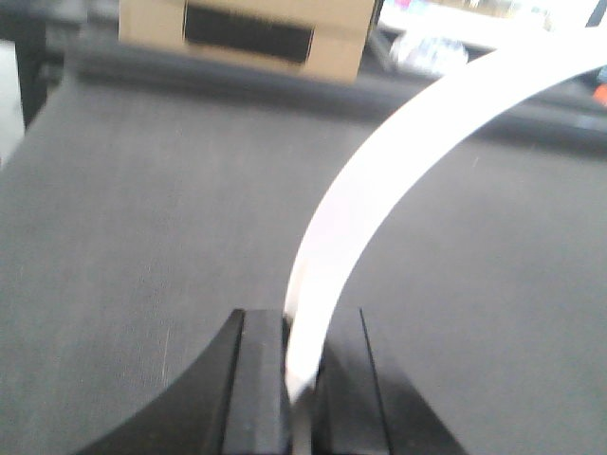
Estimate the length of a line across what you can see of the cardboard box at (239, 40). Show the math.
Physical size ≈ 44.2 cm
Opposite edges: (120, 40), (365, 40)
Size in the image = 365 - 120 = 245 px
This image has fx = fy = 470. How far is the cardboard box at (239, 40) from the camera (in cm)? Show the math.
Depth = focal length · physical size / size in the image = 470 · 44.2 / 245 = 84.8 cm
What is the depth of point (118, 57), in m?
0.821
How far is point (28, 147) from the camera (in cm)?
65.4
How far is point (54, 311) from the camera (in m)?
0.443
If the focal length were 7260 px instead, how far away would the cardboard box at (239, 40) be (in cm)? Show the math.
Depth = focal length · physical size / size in the image = 7260 · 44.2 / 245 = 1309.8 cm
